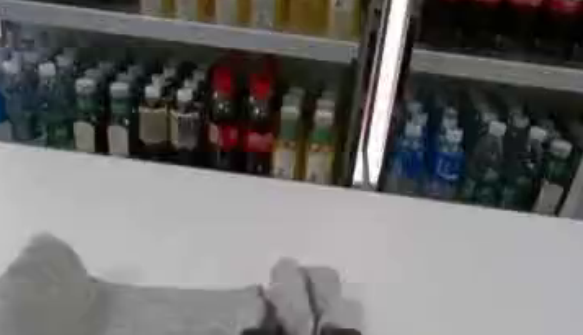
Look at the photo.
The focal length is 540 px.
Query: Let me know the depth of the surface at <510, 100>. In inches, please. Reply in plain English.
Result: Approximately 43.3 inches.
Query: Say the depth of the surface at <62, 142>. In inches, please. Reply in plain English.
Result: Estimated at 46.4 inches.
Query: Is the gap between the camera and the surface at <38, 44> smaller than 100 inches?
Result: yes
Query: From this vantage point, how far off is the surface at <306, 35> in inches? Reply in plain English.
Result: Depth: 40.0 inches.
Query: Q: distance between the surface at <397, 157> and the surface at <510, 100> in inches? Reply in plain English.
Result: Looks like 10.0 inches.
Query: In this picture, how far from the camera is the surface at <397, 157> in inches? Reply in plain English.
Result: Estimated at 42.8 inches.
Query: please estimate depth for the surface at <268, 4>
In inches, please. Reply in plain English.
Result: Depth: 40.1 inches.
